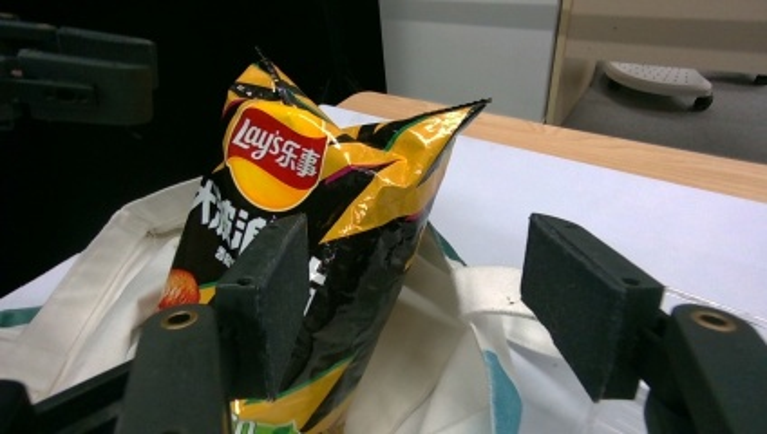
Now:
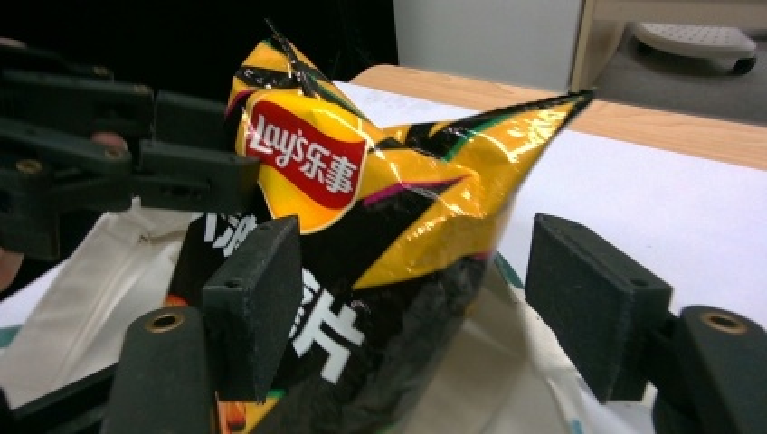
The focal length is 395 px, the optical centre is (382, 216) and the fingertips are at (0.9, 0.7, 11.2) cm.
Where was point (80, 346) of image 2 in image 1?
[93, 321]
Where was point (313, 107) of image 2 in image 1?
[290, 112]
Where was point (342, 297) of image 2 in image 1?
[311, 251]
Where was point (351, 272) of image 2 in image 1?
[317, 233]
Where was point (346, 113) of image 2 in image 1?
[314, 117]
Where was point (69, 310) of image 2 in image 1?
[85, 291]
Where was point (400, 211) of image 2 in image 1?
[351, 186]
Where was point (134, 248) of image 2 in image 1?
[142, 241]
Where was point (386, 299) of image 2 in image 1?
[341, 249]
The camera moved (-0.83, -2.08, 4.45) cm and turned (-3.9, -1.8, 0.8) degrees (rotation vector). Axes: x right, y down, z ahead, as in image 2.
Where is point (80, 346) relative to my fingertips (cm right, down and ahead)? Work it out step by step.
Match in image 1: (93, 321)
Lens distortion: small
With the camera's turn undone = (93, 321) rotated by (3.9, 1.8, -0.8) degrees = (117, 294)
Disparity in y = 294 - 346 = -52 px
Pixels from centre = 294 - 216 = 78 px
Depth = (focal length · move down - pixels from centre · move ahead) / disparity = (395 · (-2.08) - 78 · 4.45) / (-52) = (-821.6 - 347.1) / (-52) = -1168.7 / (-52) = 22.5 cm
Right of the camera ≈ -17.4 cm
Down from the camera ≈ 7.5 cm
Offset = (right, down, depth) - fingertips = (-17.4, 7.5, 22.5) - (0.9, 0.7, 11.2) = (-18.3, 6.8, 11.3) cm
Between the fingers? no
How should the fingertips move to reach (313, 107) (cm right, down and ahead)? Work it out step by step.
Match in image 1: (290, 112)
Lens distortion: small, but the parallax is too slight for a reliable depth
Depth by eye ≈ 14.2 cm
Right of the camera = (x - centre x) · depth / focal length = (313 - 382) · 14.2 / 395 = -2.5 cm
Down from the camera = (y - centre y) · depth / focal length = (107 - 216) · 14.2 / 395 = -3.9 cm
Offset = (right, down, depth) - fingertips = (-2.5, -3.9, 14.2) - (0.9, 0.7, 11.2) = (-3.4, -4.6, 3.0) cm
Between the fingers? no
